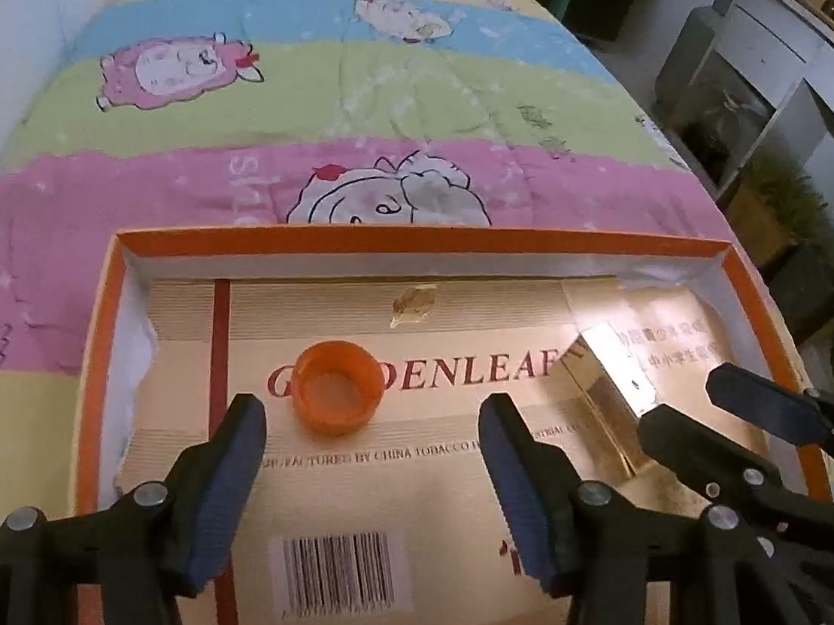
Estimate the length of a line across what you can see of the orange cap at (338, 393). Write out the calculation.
Physical size ≈ 3.2 cm
Opposite edges: (324, 341), (349, 434)
Apparent size = √((349 − 324)² + (434 − 341)²) = 96 px
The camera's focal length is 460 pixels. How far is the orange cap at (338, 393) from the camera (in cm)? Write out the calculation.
Depth = focal length × physical size ÷ apparent size = 460 × 3.2 ÷ 96 = 15.3 cm
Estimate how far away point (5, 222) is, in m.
0.177
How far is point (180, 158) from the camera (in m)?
0.216
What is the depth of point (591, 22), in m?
1.721
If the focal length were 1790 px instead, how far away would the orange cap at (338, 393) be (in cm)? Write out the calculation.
Depth = focal length × physical size ÷ apparent size = 1790 × 3.2 ÷ 96 = 59.7 cm
